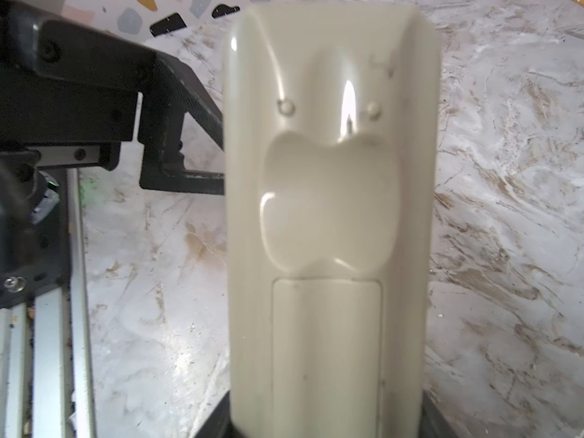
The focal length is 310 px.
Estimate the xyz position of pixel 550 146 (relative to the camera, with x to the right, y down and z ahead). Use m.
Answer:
(0.275, -0.072, 0.298)

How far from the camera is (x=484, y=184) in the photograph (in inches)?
11.30

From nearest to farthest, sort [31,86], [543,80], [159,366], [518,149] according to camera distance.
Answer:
[31,86]
[159,366]
[518,149]
[543,80]

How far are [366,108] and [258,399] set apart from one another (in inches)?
2.53

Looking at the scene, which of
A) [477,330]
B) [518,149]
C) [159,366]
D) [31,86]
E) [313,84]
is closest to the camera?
[313,84]

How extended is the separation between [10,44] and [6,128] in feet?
0.095

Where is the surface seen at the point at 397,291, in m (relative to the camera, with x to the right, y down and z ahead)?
(0.023, 0.015, 0.064)

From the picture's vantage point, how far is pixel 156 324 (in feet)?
0.871

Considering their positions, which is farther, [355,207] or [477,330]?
[477,330]

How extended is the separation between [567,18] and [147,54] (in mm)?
556

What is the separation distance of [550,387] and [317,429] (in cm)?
23.2

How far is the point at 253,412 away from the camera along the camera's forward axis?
0.071 meters

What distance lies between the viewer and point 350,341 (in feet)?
0.211

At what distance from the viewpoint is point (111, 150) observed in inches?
7.11

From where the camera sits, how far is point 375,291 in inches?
2.49

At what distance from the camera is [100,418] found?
23.6 centimetres

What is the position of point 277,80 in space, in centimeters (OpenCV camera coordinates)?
(-0.3, -2.6, 6.4)

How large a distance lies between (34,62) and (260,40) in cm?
10.9

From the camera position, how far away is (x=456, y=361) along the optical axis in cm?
21.4

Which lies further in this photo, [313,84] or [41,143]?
[41,143]

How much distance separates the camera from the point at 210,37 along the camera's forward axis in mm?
484

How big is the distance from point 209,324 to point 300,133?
0.752 feet

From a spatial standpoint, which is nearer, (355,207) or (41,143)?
(355,207)
